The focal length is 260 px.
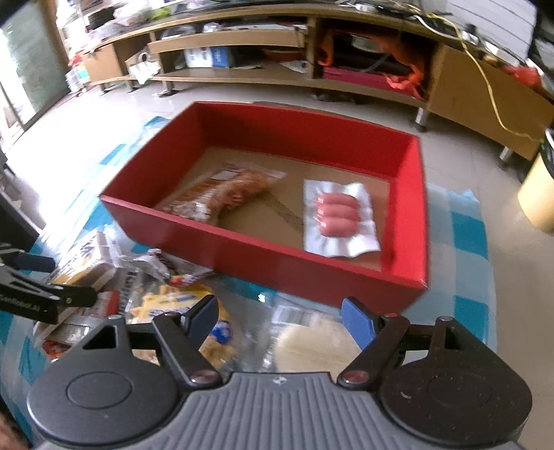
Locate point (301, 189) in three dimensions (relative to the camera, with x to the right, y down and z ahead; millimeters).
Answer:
(24, -57, 282)

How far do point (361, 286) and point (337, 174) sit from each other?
6.74 inches

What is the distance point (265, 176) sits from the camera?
0.268 metres

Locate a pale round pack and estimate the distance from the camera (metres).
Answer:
[312,350], 0.156 metres

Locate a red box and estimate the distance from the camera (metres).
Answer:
[263, 256], 0.175 metres

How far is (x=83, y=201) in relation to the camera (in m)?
0.292

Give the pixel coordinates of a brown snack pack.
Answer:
(225, 194)

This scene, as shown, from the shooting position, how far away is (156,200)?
27.3cm

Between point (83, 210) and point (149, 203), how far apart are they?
12.7 cm

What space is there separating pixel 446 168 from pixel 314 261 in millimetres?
763

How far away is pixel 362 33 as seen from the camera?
592 mm

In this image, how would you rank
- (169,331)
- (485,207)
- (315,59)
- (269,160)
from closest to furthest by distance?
(169,331), (269,160), (485,207), (315,59)

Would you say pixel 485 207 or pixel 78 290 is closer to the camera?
pixel 78 290

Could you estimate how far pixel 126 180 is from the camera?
0.742 feet

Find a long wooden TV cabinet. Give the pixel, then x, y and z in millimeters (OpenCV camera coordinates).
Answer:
(312, 52), at (105, -599, 657)

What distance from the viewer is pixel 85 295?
170mm

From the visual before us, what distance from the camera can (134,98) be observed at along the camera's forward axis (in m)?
1.076

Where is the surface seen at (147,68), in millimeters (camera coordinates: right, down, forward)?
(-627, -824, 910)

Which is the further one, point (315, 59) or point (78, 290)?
point (315, 59)

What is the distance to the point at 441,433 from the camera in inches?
1.25

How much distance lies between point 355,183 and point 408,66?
680 millimetres
